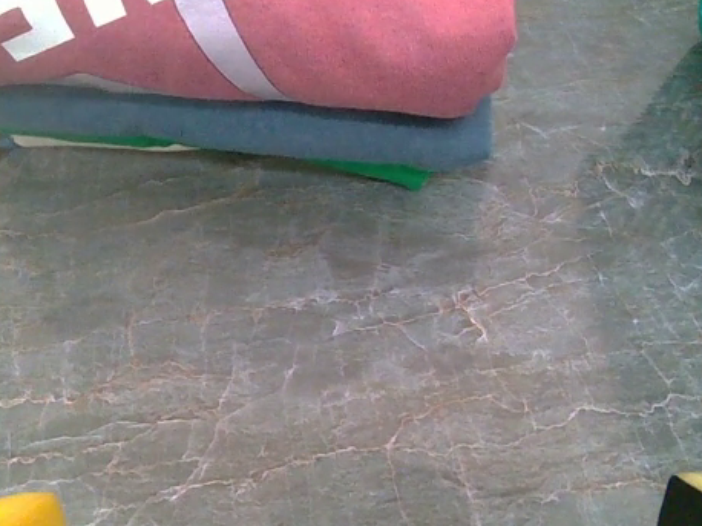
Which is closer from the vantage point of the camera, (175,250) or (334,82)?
(334,82)

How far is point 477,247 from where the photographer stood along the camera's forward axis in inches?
8.71

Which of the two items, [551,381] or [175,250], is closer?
[551,381]

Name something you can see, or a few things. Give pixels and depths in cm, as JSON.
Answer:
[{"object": "red shirt", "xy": [253, 8], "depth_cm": 16.4}]

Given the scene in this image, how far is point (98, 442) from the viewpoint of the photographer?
18.3cm

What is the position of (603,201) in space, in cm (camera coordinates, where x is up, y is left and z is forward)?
(2.3, -9.7, 23.1)

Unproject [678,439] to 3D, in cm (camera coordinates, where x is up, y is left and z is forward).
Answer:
(-5.0, -9.3, 16.7)

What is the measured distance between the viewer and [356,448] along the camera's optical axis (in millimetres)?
174

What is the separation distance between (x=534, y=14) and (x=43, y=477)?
31.4 cm

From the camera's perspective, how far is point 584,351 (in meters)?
0.188

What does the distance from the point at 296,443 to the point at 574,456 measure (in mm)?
79

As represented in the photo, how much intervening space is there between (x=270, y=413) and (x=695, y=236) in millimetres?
162

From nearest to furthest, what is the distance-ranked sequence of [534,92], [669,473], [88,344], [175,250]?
[669,473]
[88,344]
[175,250]
[534,92]

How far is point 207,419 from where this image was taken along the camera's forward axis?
185 millimetres

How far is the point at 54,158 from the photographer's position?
0.923 feet

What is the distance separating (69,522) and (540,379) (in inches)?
5.66

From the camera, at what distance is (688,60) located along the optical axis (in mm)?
288

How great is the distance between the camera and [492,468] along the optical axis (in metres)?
0.167
